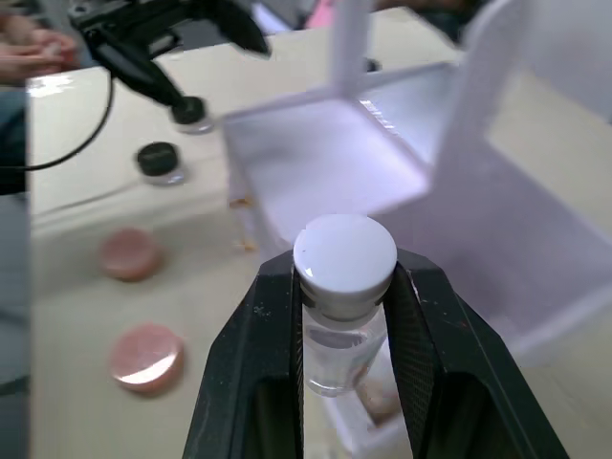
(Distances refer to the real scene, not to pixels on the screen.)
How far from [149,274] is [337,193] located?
212 millimetres

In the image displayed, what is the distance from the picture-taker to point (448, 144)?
235 mm

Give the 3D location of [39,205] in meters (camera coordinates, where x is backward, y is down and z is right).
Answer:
(-0.428, -0.023, -0.308)

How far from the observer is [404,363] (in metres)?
0.074

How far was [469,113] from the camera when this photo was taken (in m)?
0.217

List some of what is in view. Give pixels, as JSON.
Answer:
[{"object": "clear bottle", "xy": [343, 288]}]

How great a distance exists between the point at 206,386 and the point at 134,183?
1.460 feet

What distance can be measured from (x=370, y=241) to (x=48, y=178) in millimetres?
504

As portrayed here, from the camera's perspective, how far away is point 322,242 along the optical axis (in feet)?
0.274

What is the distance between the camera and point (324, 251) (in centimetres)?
8.2

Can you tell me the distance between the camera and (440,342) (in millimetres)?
61

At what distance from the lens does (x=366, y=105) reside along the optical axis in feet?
1.106

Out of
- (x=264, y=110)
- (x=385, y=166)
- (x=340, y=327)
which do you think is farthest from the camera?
(x=264, y=110)

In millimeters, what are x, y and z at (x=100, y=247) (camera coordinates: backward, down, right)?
(-388, 23, -214)

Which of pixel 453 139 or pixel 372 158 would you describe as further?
pixel 372 158

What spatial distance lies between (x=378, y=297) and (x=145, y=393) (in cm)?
28.3

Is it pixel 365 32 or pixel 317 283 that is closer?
pixel 317 283

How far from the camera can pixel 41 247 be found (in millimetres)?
389
